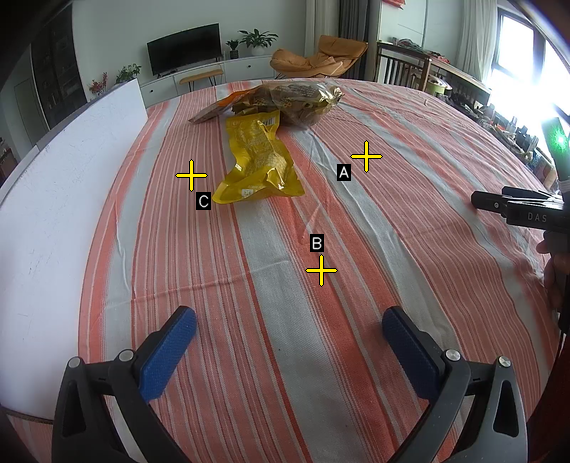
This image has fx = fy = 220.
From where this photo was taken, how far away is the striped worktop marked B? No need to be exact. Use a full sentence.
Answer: The camera depth at the striped worktop marked B is 126 mm.
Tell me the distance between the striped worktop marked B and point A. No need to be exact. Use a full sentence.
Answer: Point A lies at a distance from the striped worktop marked B of about 144 mm.
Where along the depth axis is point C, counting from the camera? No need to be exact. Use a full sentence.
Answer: Measured from the camera, point C is 187 mm away.
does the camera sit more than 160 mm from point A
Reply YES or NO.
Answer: YES
